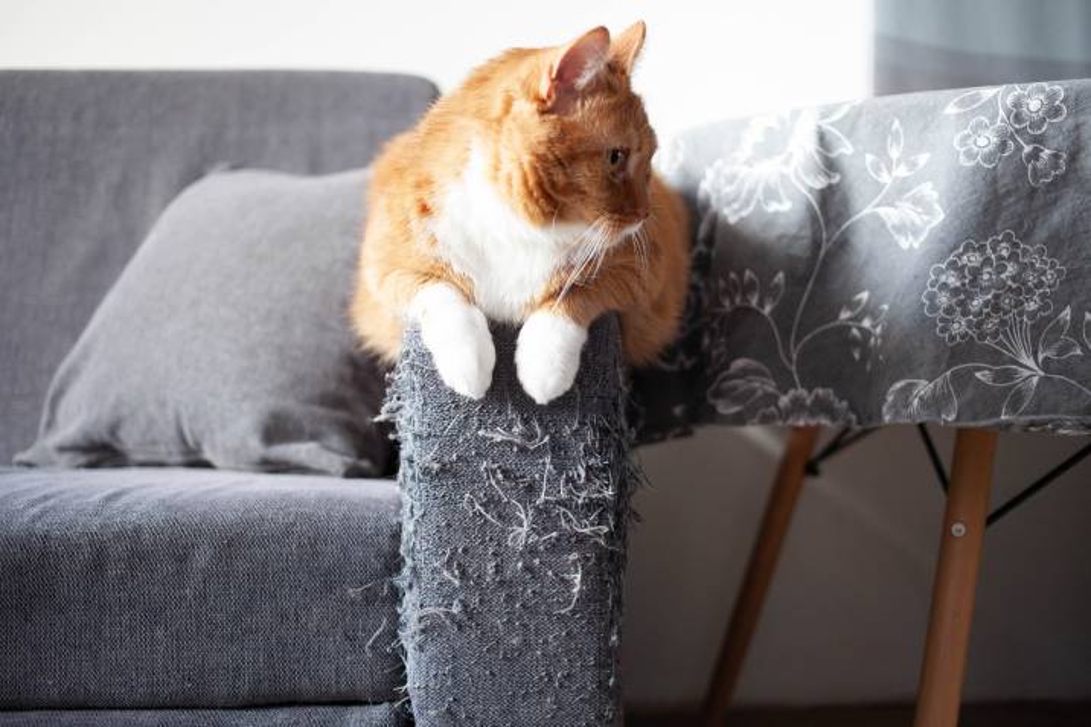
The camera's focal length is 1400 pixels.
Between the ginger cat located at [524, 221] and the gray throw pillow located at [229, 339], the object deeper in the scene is the gray throw pillow.
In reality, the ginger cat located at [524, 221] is 25.5 centimetres wide.
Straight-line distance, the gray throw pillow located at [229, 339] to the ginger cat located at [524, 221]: 33.7 centimetres.
